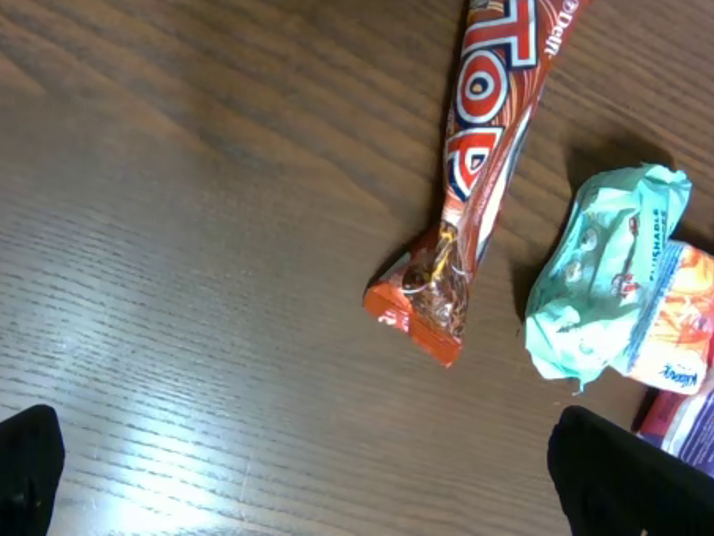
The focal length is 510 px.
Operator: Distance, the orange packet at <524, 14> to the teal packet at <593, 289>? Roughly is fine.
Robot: They're about 129mm apart.
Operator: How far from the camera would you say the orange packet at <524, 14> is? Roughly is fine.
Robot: It's roughly 215mm from the lens.
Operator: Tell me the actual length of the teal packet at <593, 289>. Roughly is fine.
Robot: Probably 113mm.
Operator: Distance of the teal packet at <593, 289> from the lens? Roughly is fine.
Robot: The depth is 242mm.
